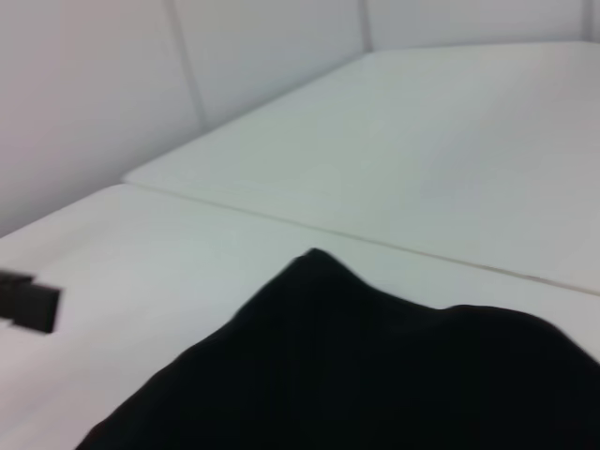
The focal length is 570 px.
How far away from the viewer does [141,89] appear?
2.709 feet

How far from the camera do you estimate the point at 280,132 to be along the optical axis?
2.633 feet

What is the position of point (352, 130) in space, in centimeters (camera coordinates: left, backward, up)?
(-6.0, -74.2, 12.6)

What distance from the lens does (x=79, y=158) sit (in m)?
0.796

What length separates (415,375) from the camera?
0.319 meters

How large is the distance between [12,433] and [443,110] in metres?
0.584

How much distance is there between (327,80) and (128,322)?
0.662 meters

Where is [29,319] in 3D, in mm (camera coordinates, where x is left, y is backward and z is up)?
(154, -319, -51)

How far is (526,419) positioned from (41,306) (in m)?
0.262

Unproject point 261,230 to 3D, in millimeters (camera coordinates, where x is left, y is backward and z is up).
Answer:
(43, -550, -3)

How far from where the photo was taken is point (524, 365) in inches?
12.17

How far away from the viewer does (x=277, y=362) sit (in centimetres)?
34.6

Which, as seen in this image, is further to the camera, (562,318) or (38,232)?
(38,232)

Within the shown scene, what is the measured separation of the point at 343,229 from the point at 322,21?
610 mm

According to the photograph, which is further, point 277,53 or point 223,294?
point 277,53

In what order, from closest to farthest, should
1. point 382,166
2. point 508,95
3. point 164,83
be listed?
point 382,166
point 508,95
point 164,83

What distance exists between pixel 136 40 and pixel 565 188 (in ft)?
1.971

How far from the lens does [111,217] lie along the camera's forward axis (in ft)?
2.194

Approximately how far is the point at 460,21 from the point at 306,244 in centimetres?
62.0

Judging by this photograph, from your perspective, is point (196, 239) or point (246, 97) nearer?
point (196, 239)

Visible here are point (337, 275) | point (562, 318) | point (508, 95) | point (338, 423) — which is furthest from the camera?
point (508, 95)

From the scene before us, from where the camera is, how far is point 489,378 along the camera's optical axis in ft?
1.007

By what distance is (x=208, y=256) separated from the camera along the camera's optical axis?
52.7 centimetres
